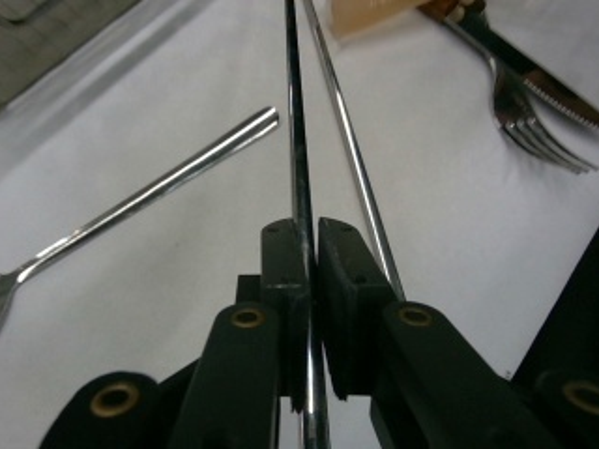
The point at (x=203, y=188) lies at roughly 179 millimetres from the camera.
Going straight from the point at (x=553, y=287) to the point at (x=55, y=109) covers 242 millimetres.
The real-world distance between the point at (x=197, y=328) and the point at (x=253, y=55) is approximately 134 millimetres.
